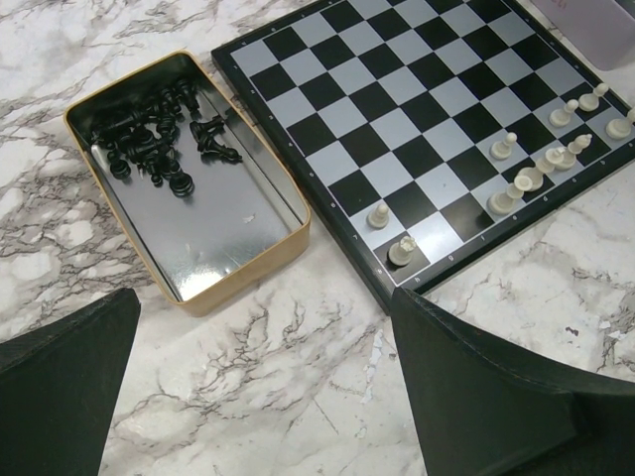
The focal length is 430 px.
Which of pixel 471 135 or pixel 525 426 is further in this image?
pixel 471 135

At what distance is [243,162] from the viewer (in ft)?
1.20

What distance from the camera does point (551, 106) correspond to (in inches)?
15.21

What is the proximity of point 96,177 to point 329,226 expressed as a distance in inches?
7.04

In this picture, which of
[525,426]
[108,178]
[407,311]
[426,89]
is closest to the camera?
[525,426]

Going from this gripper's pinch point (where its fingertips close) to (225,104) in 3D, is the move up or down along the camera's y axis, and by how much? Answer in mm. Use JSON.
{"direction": "up", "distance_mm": 126}

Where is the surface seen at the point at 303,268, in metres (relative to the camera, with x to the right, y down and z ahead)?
(-0.012, 0.024, 0.340)

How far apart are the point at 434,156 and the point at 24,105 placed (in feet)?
1.22

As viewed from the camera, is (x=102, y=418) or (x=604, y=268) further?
(x=604, y=268)

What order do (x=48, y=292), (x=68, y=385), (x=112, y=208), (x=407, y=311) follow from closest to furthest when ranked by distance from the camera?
(x=68, y=385)
(x=407, y=311)
(x=112, y=208)
(x=48, y=292)

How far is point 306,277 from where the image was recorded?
33.7 centimetres

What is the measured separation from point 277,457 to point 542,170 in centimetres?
28.5

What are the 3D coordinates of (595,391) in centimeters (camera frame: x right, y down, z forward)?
(3.9, 2.1, 6.2)

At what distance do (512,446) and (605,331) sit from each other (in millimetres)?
322

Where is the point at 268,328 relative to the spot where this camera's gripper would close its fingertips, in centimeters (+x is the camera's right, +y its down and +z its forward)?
(-1.8, 4.8, 17.4)

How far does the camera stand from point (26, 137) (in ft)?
1.20

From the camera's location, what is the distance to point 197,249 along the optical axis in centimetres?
33.6

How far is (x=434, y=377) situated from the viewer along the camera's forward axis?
110 mm

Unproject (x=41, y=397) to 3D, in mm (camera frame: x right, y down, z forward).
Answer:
(-57, 33, 84)

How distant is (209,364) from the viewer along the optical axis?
0.31 meters

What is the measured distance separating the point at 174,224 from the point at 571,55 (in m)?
0.39

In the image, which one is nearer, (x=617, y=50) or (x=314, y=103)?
(x=314, y=103)

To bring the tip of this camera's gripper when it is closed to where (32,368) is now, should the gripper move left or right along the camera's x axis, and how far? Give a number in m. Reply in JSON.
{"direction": "left", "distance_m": 0.038}

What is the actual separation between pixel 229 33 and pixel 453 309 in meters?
0.33

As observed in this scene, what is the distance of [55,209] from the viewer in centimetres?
34.4

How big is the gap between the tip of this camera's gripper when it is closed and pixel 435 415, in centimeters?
6.6

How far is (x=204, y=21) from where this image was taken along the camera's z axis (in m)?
0.42
